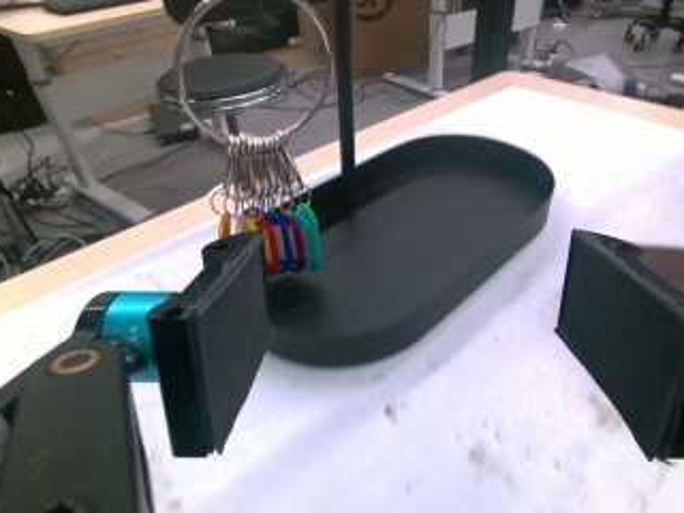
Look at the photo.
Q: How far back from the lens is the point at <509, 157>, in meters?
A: It's about 0.43 m away.
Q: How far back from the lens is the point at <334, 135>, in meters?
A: It's about 2.02 m away.
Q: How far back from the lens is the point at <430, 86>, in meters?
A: It's about 2.31 m away.
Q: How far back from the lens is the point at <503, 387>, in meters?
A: It's about 0.26 m away.
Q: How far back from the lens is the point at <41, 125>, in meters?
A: It's about 2.31 m away.
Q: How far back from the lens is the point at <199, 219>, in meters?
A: It's about 0.45 m away.
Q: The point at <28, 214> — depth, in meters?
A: Roughly 1.66 m from the viewpoint.
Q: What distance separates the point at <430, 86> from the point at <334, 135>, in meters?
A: approx 0.65 m
